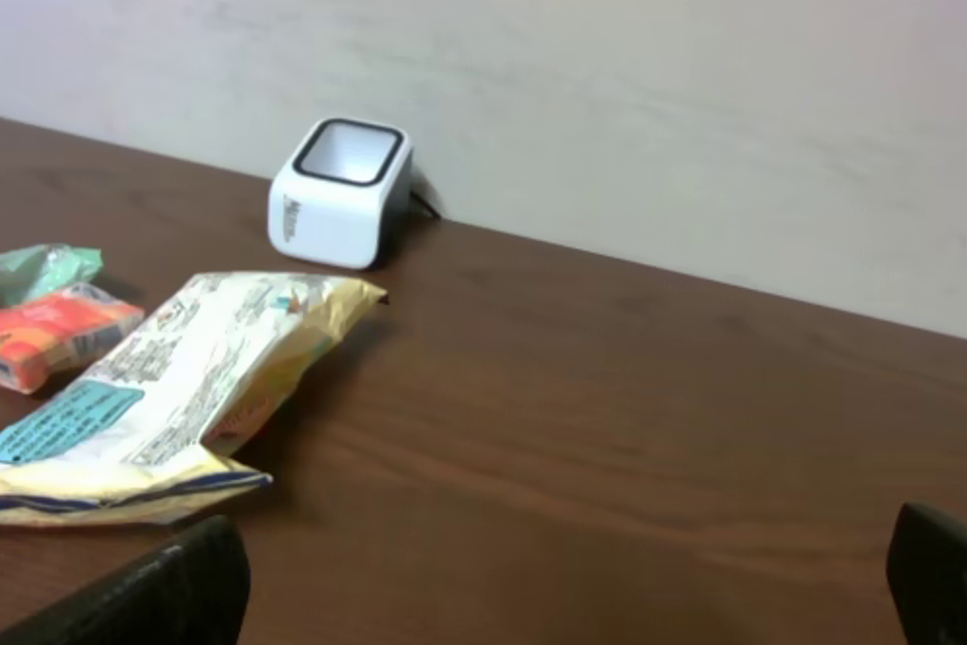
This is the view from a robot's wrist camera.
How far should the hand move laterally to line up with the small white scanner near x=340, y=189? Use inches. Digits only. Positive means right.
-6.7
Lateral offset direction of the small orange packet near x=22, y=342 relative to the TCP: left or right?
left
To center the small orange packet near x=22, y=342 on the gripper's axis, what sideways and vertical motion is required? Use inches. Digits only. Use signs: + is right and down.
-10.7, 2.4
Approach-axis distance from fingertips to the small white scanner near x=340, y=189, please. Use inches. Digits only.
16.3
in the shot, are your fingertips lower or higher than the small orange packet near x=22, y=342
lower
